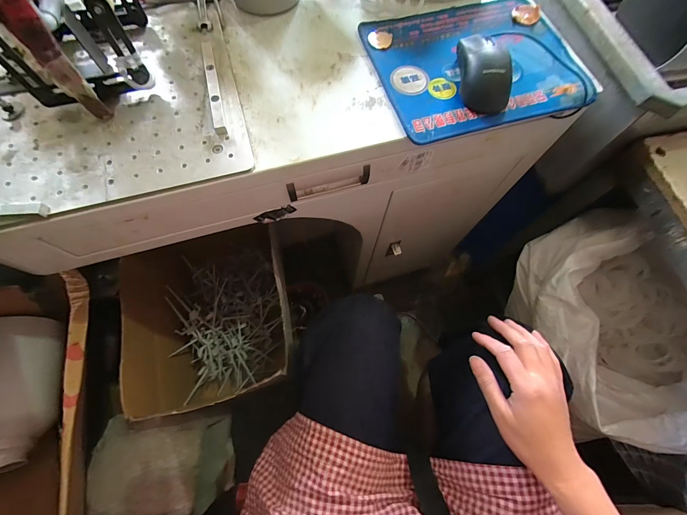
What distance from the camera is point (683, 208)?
418mm

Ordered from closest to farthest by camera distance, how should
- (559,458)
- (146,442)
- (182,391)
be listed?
1. (559,458)
2. (146,442)
3. (182,391)

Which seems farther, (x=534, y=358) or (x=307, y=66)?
(x=307, y=66)

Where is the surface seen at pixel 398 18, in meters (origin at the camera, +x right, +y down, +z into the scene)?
(0.078, -0.337, 0.430)

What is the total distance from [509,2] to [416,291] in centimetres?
78.1

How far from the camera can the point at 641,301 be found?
58.7cm

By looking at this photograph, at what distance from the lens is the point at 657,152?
17.37 inches

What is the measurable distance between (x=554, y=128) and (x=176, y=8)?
22.19 inches

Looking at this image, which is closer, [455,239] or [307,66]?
[307,66]

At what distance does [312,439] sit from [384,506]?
12.5 centimetres

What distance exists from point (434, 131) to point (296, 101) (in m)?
0.173

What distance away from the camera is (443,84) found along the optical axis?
1.272 ft

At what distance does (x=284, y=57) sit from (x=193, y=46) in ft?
0.376

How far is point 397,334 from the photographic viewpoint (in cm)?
46.3

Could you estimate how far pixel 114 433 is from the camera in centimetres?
59.2

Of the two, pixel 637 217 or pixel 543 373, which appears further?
pixel 637 217

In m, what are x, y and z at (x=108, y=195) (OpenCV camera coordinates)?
(-0.242, -0.064, 0.316)

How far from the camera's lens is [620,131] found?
1.462 feet

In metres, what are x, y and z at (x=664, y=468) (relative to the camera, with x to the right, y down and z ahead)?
(0.624, 0.410, 0.599)

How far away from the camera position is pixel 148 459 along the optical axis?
58.9 centimetres

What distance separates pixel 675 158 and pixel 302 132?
22.33 inches

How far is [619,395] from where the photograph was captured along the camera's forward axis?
550 mm

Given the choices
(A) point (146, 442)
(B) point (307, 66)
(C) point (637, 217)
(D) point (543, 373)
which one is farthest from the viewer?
(A) point (146, 442)
